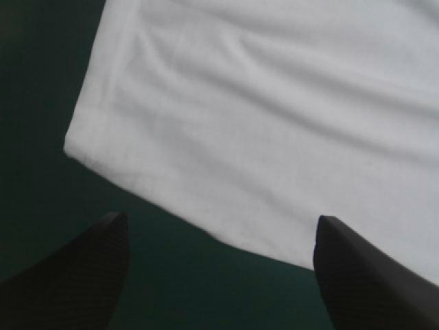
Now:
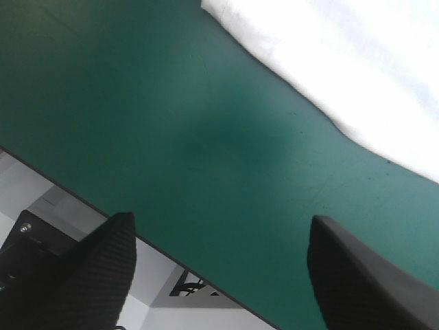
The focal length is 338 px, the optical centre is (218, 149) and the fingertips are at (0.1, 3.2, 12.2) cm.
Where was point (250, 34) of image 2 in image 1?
[112, 173]
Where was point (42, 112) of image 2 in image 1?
out of view
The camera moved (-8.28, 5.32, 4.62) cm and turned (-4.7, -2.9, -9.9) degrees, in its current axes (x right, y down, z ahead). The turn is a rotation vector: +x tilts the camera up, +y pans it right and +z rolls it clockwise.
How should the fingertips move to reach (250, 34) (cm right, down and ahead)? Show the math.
Match in image 1: (112, 173)
Lens distortion: small
Without the rotation = (112, 173) rotated by (4.7, 2.9, 9.9) degrees = (130, 128)
Disparity in x = 130 - 250 = -120 px
Pixels from centre = 130 - 218 = -88 px
Depth = (focal length * move right - pixels from centre * move ahead) / disparity = (338 * (-8.28) - (-88) * 4.62) / (-120) = (-2798.64 - (-406.56)) / (-120) = -2392.08 / (-120) = 19.9 cm
Right of the camera = (x - centre x) * depth / focal length = (250 - 218) * 19.9 / 338 = 1.9 cm
Down from the camera = (y - centre y) * depth / focal length = (34 - 149) * 19.9 / 338 = -6.8 cm
Offset = (right, down, depth) - fingertips = (1.9, -6.8, 19.9) - (0.1, 3.2, 12.2) = (1.8, -10.0, 7.7) cm
Would the fingertips close on that exact spot? no
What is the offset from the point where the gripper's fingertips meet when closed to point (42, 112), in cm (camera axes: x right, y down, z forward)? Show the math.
Match in image 1: out of view, so can't triangulate
Estimated depth: about 22.5 cm
Right of the camera = (x - centre x) * depth / focal length = (42 - 218) * 22.5 / 338 = -11.7 cm
Down from the camera = (y - centre y) * depth / focal length = (112 - 149) * 22.5 / 338 = -2.5 cm
Offset = (right, down, depth) - fingertips = (-11.7, -2.5, 22.5) - (0.1, 3.2, 12.2) = (-11.8, -5.7, 10.3) cm
Would the fingertips close on that exact spot? no
